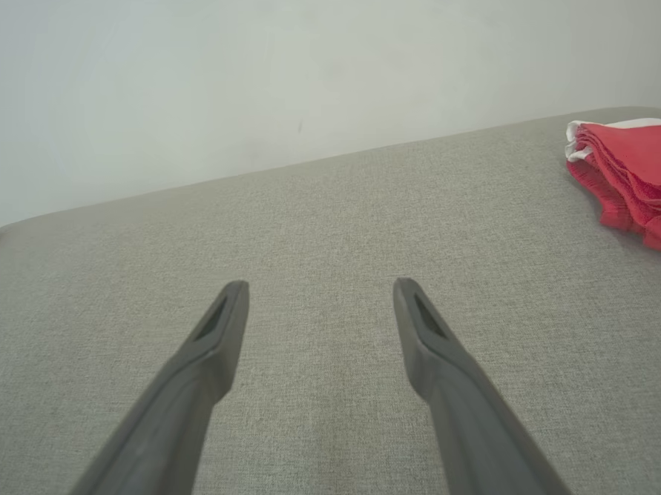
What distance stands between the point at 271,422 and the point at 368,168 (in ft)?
0.961

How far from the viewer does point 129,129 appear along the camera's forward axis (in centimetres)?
63.4

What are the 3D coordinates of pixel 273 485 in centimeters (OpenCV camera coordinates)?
(-3.0, 12.5, 17.7)

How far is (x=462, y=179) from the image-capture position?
1.120 feet

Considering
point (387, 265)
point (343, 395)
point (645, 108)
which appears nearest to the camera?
point (343, 395)

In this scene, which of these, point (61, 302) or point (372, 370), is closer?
point (372, 370)

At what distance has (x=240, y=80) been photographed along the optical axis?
1.890ft

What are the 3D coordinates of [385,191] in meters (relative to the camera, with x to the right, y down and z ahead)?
(0.053, -0.055, 0.354)

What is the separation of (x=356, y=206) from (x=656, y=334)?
0.236 meters

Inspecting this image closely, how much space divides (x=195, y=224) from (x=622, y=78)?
0.630 meters

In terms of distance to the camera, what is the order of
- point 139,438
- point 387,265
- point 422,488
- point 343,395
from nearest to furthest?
point 139,438 → point 422,488 → point 343,395 → point 387,265

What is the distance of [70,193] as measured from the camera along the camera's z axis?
71.8cm

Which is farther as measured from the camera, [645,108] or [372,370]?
[645,108]

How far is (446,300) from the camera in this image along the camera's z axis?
23.4 centimetres

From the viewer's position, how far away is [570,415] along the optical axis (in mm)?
168

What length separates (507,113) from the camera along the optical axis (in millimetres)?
571

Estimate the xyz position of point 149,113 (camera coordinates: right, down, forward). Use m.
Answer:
(-0.301, -0.224, 0.615)

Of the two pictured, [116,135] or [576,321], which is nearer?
[576,321]

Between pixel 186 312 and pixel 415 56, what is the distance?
0.480 meters

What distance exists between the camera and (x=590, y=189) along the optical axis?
276 millimetres

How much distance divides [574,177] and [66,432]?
425 millimetres

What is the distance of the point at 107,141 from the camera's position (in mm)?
650

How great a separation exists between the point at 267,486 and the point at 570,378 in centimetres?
17.0
